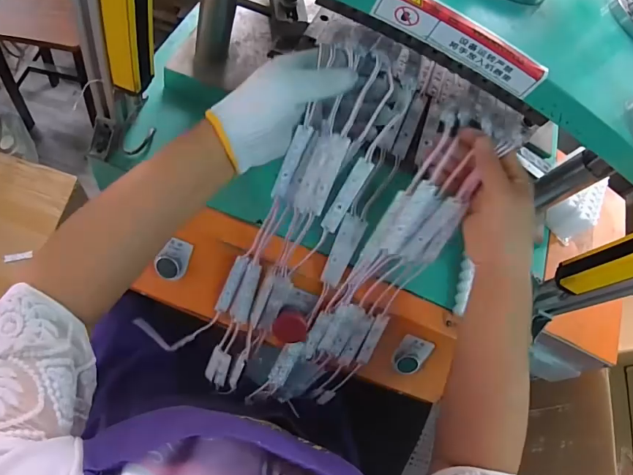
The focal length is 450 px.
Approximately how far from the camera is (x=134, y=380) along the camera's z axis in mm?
563

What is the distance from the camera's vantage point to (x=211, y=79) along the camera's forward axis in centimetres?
50.0

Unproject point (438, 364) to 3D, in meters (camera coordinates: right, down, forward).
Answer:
(0.149, 0.153, 0.521)

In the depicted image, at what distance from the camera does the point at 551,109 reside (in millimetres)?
347

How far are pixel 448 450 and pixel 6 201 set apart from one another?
0.95 metres

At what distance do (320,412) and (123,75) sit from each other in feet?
1.72

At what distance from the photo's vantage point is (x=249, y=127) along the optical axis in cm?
35.0

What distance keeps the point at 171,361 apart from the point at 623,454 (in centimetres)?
120.0

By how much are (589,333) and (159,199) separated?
0.60 m

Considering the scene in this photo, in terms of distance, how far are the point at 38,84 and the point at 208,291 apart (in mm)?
1278

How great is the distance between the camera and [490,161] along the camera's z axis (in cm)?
38.5

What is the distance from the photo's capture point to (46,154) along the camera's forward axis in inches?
48.97

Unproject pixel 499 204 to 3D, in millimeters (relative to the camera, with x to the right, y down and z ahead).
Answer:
(160, -32, 375)

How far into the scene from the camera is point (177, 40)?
1.756ft

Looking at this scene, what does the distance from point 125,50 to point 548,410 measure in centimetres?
80.9

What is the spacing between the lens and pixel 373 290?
1.580ft

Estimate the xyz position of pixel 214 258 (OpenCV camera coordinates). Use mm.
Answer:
(-110, 21, 479)

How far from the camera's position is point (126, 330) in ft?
1.96
